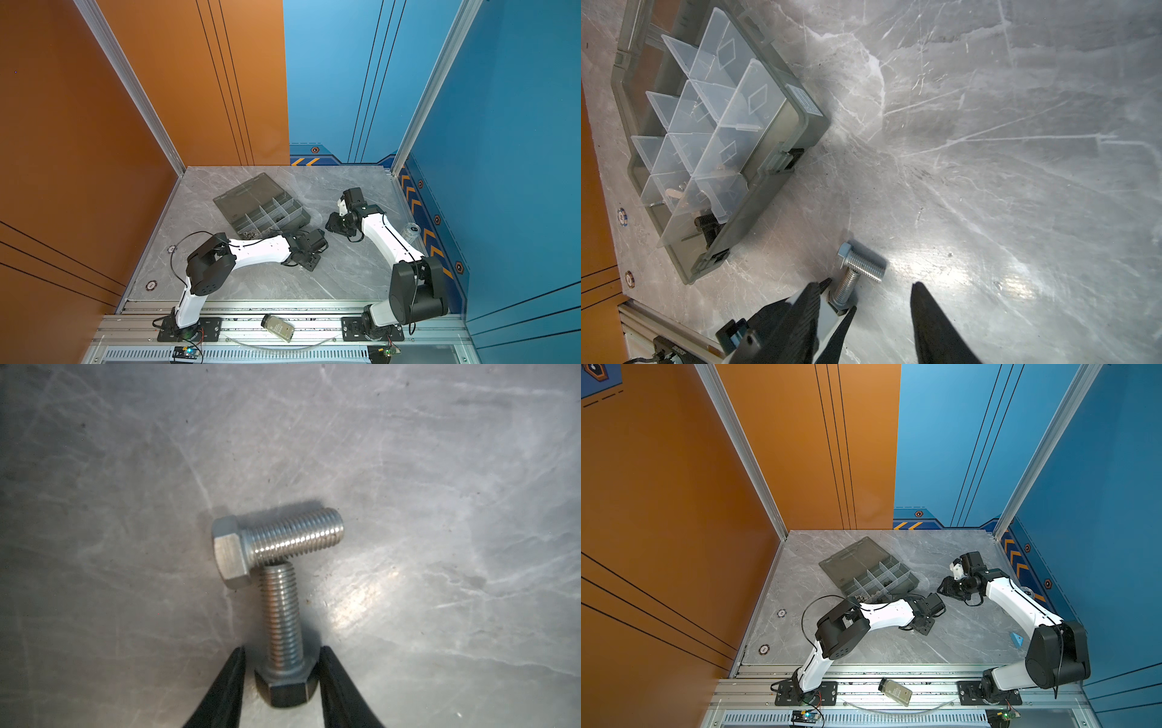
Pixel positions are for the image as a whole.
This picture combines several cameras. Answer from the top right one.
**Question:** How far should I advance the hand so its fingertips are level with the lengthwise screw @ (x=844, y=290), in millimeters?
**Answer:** 79 millimeters

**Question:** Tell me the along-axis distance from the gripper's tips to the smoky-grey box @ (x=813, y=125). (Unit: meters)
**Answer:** 0.123 meters

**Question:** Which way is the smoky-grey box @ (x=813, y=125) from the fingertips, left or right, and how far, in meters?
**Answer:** Left: 0.044 meters

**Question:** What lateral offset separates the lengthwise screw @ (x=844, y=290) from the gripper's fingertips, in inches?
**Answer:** Left: 0.7 inches

